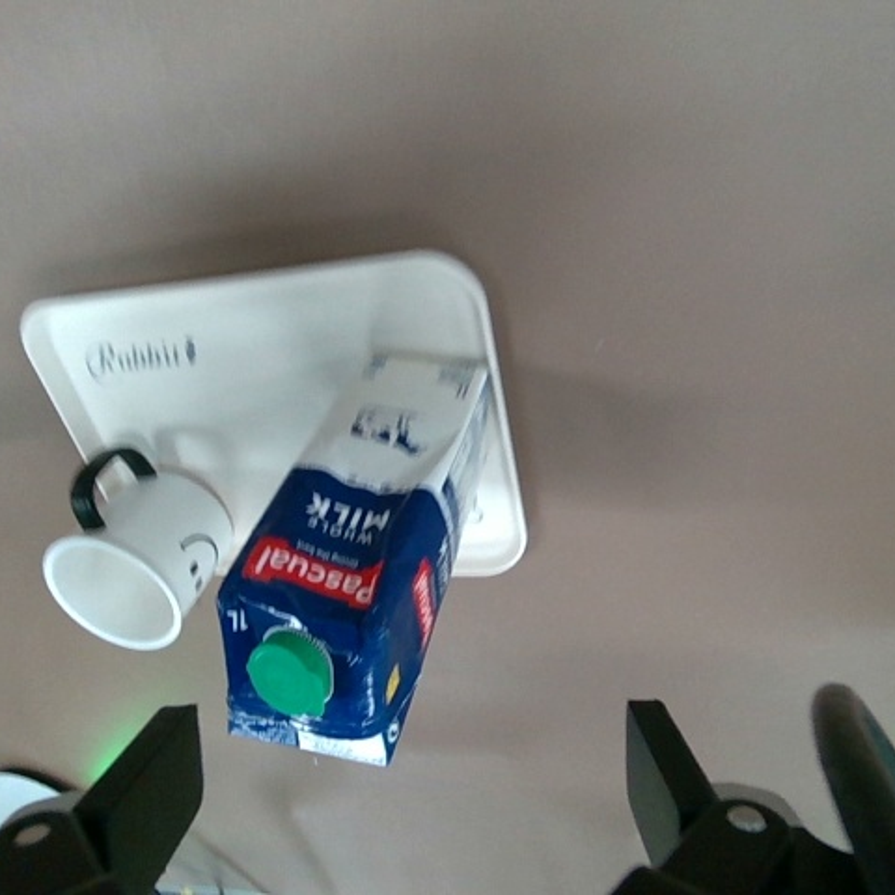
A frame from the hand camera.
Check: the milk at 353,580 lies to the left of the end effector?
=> yep
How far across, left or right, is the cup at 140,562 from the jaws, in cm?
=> 17.7 cm to the left
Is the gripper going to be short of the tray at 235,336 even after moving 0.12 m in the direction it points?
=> yep
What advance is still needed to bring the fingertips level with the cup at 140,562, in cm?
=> 26.1 cm
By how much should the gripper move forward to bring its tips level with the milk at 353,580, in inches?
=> 4.4 in
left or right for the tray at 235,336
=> left
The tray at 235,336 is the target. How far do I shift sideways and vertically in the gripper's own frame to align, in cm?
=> 12.3 cm to the left / 9.6 cm up
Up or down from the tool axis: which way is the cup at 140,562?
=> down
